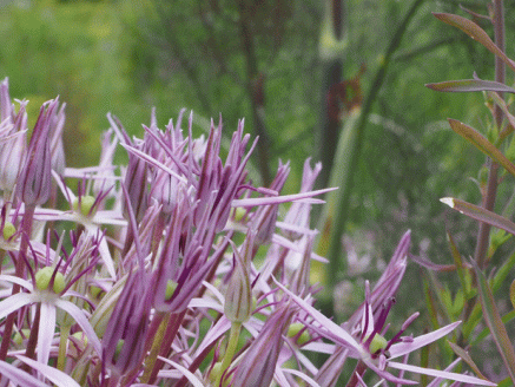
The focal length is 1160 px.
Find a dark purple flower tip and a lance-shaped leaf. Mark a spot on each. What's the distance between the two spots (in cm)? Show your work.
Dark purple flower tip: pixel (38, 161), depth ~ 17.1 cm
Lance-shaped leaf: pixel (506, 347), depth ~ 17.9 cm
Offset across the image ~ 7.6 cm
Depth offset = 17.9 - 17.1 = 0.8 cm
Total distance = sqrt(offset across the image**2 + depth offset**2) = sqrt(7.6**2 + 0.8**2) = 7.6 cm
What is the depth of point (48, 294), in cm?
16.4
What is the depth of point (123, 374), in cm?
15.2
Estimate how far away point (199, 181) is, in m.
0.167
